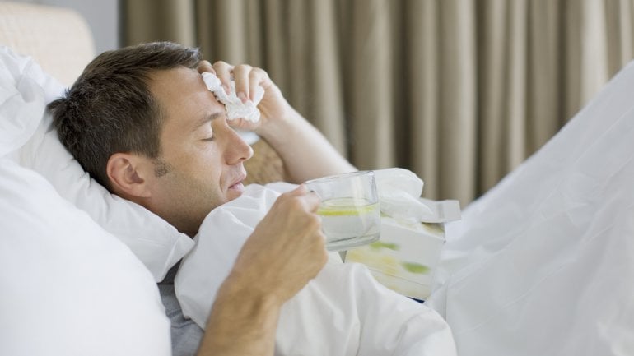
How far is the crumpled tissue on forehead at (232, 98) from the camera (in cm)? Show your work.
Endpoints: (201, 76), (264, 94)
True size: about 7.7 cm
Size in the image = sqrt((264 - 201)^2 + (94 - 76)^2) = 66 px
Focal length: about 1370 px
Distance = focal length * true size / size in the image = 1370 * 7.7 / 66 = 159.8 cm
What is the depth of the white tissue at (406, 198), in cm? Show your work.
Endpoints: (381, 211), (432, 211)
True size: about 5.9 cm
Size in the image = 432 - 381 = 51 px
Distance = focal length * true size / size in the image = 1370 * 5.9 / 51 = 158.5 cm
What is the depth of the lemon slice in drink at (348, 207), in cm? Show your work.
Endpoints: (318, 208), (378, 205)
True size: about 6.0 cm
Size in the image = sqrt((378 - 318)^2 + (208 - 205)^2) = 60 px
Distance = focal length * true size / size in the image = 1370 * 6.0 / 60 = 137.0 cm
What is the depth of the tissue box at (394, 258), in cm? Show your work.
Endpoints: (346, 251), (434, 275)
True size: about 10.2 cm
Size in the image = sqrt((434 - 346)^2 + (275 - 251)^2) = 91 px
Distance = focal length * true size / size in the image = 1370 * 10.2 / 91 = 153.6 cm
